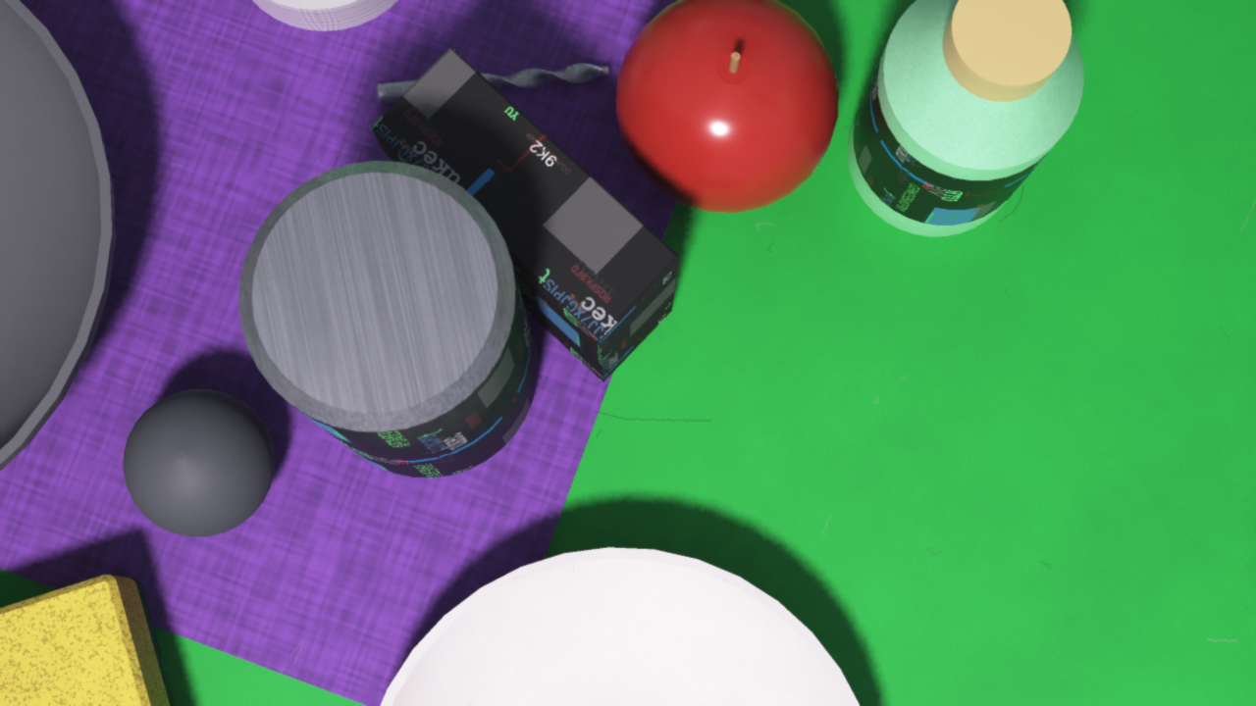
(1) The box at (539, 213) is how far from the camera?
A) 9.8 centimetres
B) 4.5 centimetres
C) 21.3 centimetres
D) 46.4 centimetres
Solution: D) 46.4 centimetres
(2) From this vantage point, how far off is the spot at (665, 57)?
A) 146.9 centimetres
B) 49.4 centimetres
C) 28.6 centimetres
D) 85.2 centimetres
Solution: B) 49.4 centimetres
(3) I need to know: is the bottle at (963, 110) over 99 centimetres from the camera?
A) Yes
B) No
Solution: B) No
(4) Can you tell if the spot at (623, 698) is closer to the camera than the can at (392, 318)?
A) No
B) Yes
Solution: A) No
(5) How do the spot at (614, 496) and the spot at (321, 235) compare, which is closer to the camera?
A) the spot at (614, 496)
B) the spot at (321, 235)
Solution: B) the spot at (321, 235)
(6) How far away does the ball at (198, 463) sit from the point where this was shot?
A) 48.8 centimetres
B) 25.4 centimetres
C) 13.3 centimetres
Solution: A) 48.8 centimetres
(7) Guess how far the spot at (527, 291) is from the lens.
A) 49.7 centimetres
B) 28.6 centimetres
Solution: A) 49.7 centimetres
